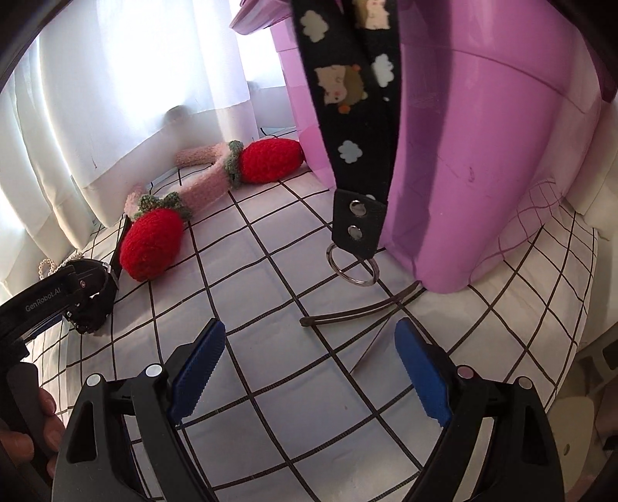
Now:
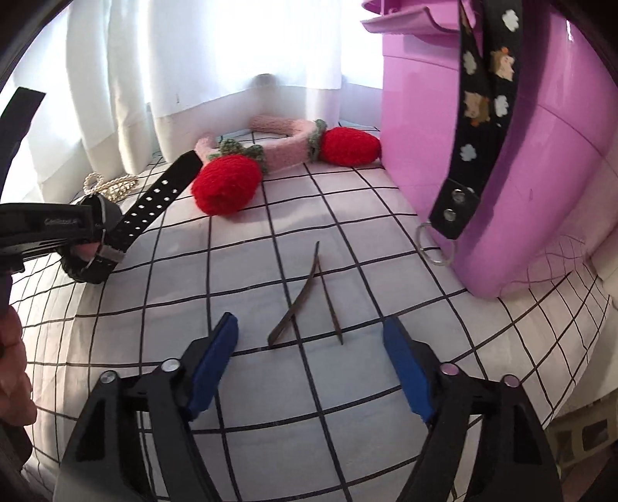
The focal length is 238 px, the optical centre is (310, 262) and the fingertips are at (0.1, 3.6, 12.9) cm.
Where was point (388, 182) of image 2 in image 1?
[318, 186]
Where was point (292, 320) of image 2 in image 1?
[242, 375]
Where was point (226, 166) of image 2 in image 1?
[144, 227]
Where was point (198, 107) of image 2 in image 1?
[117, 164]
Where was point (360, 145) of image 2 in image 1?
[278, 156]
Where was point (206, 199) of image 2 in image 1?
[132, 269]
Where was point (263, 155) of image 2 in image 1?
[180, 201]
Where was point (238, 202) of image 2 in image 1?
[163, 261]
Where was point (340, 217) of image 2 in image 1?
[269, 247]
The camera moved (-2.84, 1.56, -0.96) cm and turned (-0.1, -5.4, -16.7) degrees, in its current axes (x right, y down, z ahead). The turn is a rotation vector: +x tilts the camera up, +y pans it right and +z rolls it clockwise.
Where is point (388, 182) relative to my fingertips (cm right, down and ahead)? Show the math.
Match in image 1: (318, 186)
Lens distortion: too large to triangulate
Depth ≈ 19.7 cm
Right of the camera ≈ 7.1 cm
Down from the camera ≈ -7.2 cm
Offset = (right, down, depth) - fingertips = (7.1, -7.2, 19.7) - (0.1, 3.6, 12.9) = (7.0, -10.8, 6.8) cm
If I closed now, would that point be between the fingertips? no
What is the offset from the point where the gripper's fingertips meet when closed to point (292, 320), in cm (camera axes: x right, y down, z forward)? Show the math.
Match in image 1: (242, 375)
Lens distortion: too large to triangulate
Depth ≈ 11.0 cm
Right of the camera = (x - centre x) × depth / focal length = (292 - 310) × 11.0 / 238 = -0.8 cm
Down from the camera = (y - centre y) × depth / focal length = (320 - 262) × 11.0 / 238 = 2.7 cm
Offset = (right, down, depth) - fingertips = (-0.8, 2.7, 11.0) - (0.1, 3.6, 12.9) = (-0.9, -0.9, -1.9) cm
If I closed now, would that point be between the fingertips? maybe
